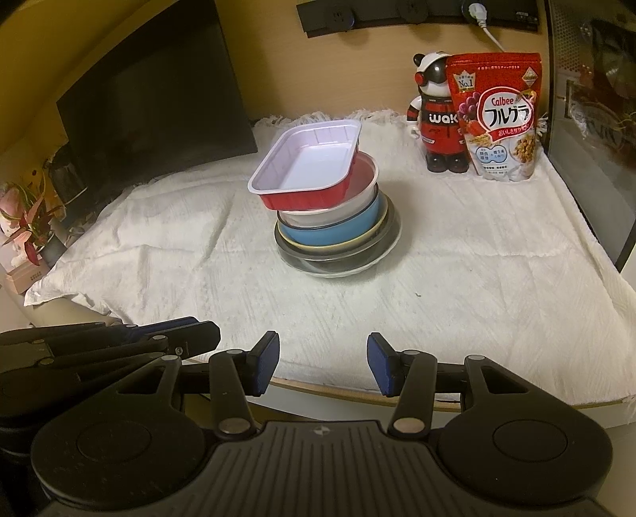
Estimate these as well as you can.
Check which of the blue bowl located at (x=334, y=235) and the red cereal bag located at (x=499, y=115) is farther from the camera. The red cereal bag.
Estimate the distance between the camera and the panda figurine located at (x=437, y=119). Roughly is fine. 18 inches.
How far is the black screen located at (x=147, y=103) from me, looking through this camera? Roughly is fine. 22 inches.
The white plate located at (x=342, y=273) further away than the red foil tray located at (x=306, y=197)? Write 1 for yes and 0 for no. 1
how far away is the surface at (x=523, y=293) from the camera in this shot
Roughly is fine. 13 inches.
